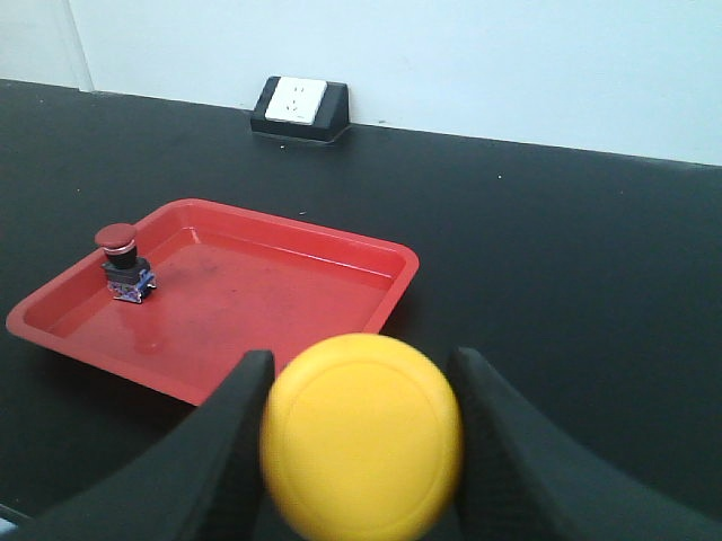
> Would you say point (174,142) is behind point (291,331), depth-wise, from the camera's view?
A. Yes B. No
A
> Would you say point (153,331) is behind point (174,63), depth-wise, from the camera's view?
A. Yes B. No
B
> Would you say point (422,293) is behind point (331,96), depth-wise, from the camera's view?
A. No B. Yes
A
> How far off is point (482,211) from whoever took this picture?
A. 1029 mm B. 1477 mm C. 717 mm D. 2120 mm
C
> what's the real distance point (331,96) to point (422,293)
A. 474 mm B. 832 mm
A
